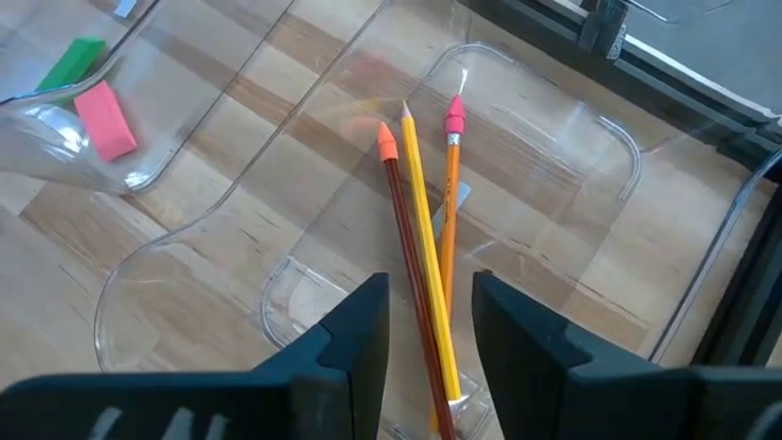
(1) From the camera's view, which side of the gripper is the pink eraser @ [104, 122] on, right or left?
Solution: Left
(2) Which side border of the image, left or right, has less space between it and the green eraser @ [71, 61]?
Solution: Left
